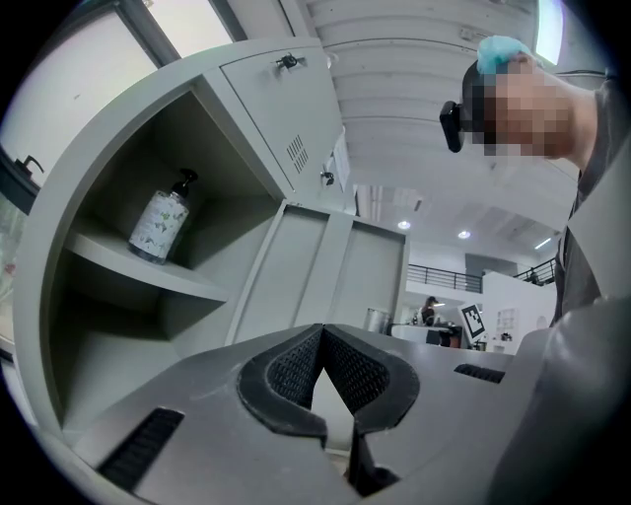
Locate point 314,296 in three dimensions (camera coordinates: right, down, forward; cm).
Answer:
(-1.2, 7.0, 22.9)

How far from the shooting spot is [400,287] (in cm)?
22.7

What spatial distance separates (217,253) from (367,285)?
1.096ft

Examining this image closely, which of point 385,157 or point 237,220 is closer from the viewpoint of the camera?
point 237,220

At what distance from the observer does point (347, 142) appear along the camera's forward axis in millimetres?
1492

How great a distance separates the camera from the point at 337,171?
20.55 inches

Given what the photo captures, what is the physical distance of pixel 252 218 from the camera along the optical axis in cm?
31.7

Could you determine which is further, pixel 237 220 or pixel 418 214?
pixel 418 214

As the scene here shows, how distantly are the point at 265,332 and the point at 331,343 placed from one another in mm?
174

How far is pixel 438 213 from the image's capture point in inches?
153.94

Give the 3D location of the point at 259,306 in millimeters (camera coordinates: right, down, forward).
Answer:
(-106, 94, 236)

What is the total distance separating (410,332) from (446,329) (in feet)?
0.218

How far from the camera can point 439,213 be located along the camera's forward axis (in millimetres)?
3892

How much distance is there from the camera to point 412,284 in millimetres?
5556

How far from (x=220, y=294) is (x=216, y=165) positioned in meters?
0.244

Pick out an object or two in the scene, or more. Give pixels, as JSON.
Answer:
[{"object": "pump bottle", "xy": [162, 223]}]

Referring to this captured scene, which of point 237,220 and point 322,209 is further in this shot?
point 237,220

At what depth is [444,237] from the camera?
15.534 ft
